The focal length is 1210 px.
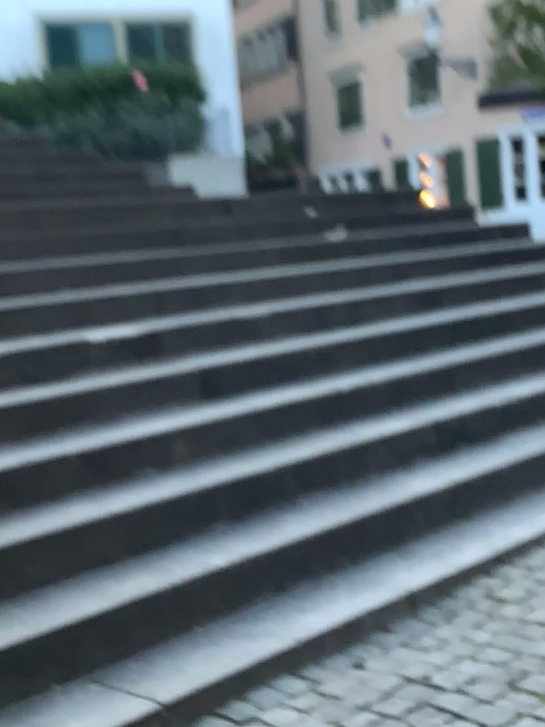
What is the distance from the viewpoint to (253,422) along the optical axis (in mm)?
4745

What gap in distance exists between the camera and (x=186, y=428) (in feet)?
14.8

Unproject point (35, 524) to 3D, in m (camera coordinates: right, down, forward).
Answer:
(-0.71, 0.48, 3.63)

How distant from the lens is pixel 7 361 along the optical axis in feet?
15.6

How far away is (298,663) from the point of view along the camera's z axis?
3.32 metres

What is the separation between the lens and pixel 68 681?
3.13 m

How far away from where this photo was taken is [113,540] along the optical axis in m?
3.76

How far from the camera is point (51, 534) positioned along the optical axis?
367 cm

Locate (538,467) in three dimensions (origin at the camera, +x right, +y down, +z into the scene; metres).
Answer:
(1.09, 0.42, 4.97)

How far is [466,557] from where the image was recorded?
4.02 metres

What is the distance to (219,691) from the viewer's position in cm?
313
